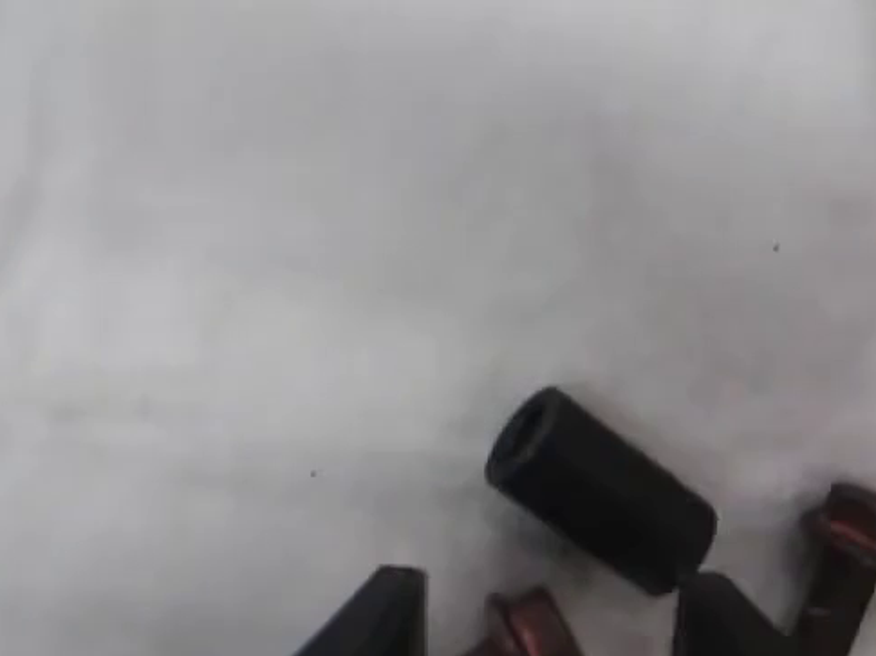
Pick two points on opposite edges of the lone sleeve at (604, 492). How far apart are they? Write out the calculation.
True span ≈ 1.8 cm
Edge pixels: (569, 539), (637, 448)
Span in pixels = √((637 − 569)² + (539 − 448)²) = 114 px
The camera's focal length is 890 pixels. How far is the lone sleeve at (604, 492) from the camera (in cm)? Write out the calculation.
Distance from the camera = focal length × true span / span in pixels = 890 × 1.8 / 114 = 14.1 cm
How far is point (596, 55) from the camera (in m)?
0.14
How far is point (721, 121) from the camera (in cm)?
15.0
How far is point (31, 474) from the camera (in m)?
0.13
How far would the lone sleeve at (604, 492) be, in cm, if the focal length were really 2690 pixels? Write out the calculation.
Distance from the camera = focal length × true span / span in pixels = 2690 × 1.8 / 114 = 42.5 cm
